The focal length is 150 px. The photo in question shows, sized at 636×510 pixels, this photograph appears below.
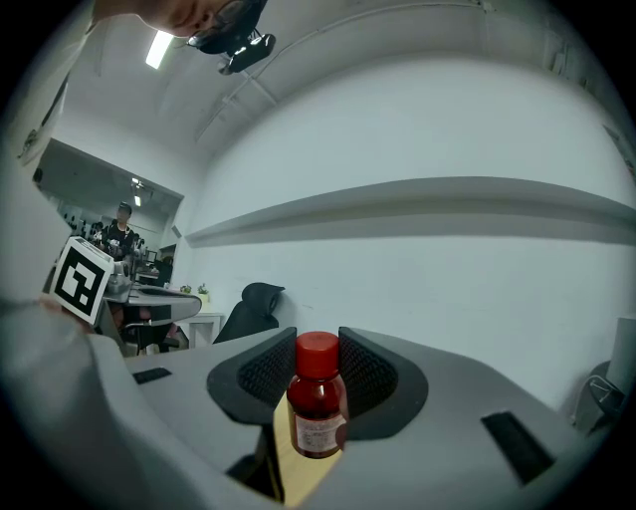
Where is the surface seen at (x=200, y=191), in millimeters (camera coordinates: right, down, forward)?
(-1952, -1048, 2004)

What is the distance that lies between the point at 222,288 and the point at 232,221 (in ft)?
1.967

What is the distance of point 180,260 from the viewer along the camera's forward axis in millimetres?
1876

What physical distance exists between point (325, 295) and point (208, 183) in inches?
93.19

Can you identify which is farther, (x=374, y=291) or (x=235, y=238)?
(x=235, y=238)

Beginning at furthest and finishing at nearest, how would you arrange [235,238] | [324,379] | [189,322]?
[235,238] > [189,322] > [324,379]

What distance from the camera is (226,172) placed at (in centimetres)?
145.2

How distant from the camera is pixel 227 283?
1.165m

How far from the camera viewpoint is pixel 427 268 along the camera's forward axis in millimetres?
502

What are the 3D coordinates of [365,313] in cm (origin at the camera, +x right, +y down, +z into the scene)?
(19.8, 24.2, 58.3)

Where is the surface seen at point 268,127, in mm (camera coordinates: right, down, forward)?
(-518, -1329, 1231)

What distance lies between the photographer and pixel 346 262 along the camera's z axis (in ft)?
2.235

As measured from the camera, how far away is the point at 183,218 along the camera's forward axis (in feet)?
6.321

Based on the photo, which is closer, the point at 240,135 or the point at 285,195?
the point at 285,195

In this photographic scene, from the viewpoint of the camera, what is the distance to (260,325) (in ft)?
2.029

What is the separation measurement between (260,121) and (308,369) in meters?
2.376

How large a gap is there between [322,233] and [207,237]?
1.722m

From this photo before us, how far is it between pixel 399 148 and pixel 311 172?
0.426 metres

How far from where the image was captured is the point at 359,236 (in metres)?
0.678

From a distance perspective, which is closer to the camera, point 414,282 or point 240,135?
point 414,282

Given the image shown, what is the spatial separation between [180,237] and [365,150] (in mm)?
2808

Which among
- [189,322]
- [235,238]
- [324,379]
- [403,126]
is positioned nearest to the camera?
[324,379]

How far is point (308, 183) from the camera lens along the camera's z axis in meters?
0.692
